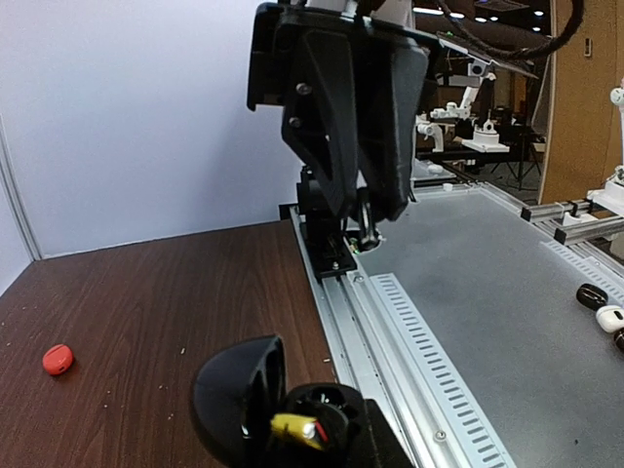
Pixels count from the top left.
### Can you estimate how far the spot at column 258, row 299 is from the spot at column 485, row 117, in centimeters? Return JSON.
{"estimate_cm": 114.5}

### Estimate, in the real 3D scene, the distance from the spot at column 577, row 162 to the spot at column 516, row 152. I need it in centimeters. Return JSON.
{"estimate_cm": 149.4}

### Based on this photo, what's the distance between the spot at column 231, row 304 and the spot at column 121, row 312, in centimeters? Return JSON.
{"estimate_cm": 19.0}

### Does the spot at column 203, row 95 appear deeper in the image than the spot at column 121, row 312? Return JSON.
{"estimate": true}

